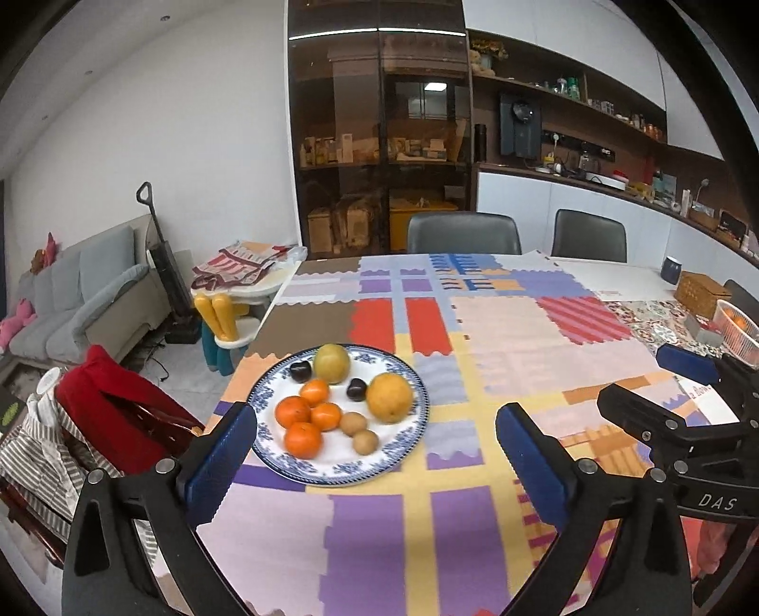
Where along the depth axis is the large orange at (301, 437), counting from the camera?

267mm or so.

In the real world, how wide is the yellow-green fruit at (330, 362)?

I'd say 46mm.

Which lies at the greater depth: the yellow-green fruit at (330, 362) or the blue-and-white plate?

The more distant is the yellow-green fruit.

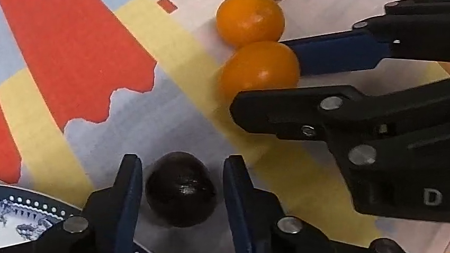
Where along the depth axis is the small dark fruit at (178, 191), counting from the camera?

114mm or so.

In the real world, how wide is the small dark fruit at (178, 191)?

I'd say 25mm.

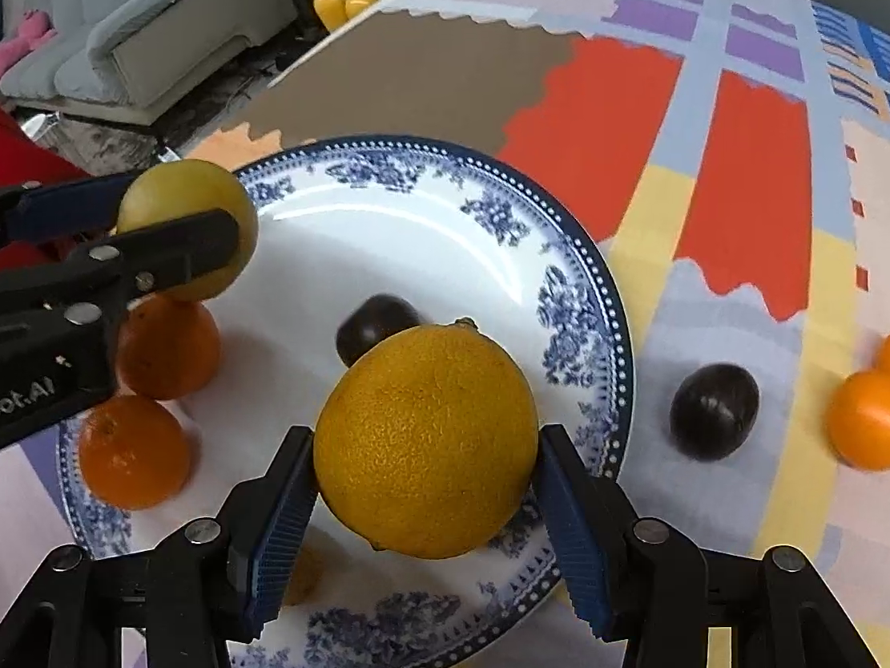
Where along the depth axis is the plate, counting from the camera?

195mm or so.

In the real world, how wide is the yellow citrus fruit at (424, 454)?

I'd say 49mm.

